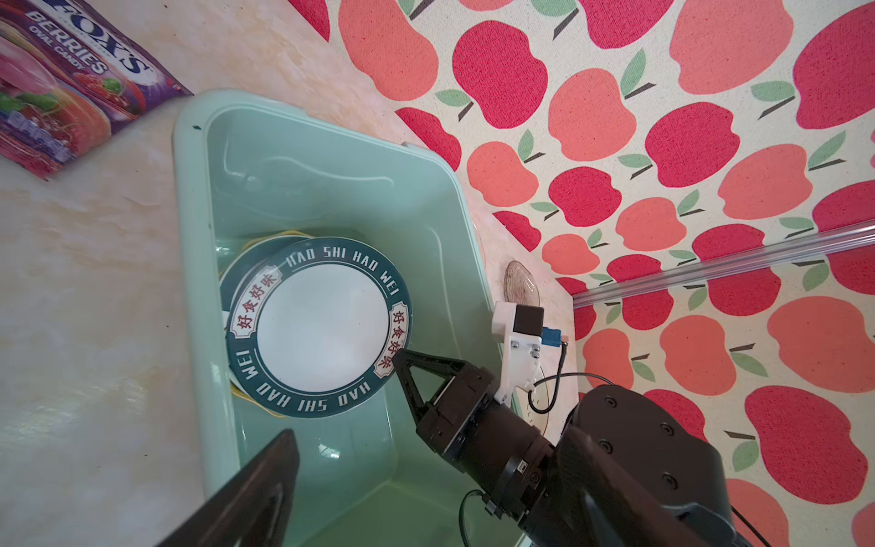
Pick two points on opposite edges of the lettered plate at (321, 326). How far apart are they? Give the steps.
Physical size ≈ 14.4 cm
Edges: (312, 238), (324, 417)
Size in the image = √((324 − 312)² + (417 − 238)²) = 179 px
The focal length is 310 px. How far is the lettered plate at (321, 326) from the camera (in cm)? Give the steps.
Depth = focal length × physical size / size in the image = 310 × 14.4 / 179 = 24.9 cm
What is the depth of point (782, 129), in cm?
54.6
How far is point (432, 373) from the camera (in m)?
0.292
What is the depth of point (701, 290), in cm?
80.4
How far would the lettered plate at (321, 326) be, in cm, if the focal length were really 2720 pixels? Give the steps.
Depth = focal length × physical size / size in the image = 2720 × 14.4 / 179 = 218.8 cm
